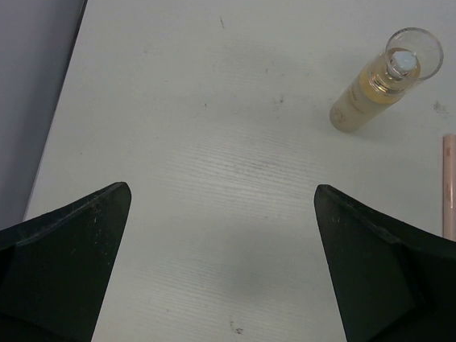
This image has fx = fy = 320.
**Question:** If the image were flipped top to bottom before planning, on which side, left or right, would the bottle at (411, 58) appear?
**Answer:** right

**Question:** Which side of the frame, right or left, holds the bottle at (411, 58)?
**Answer:** right

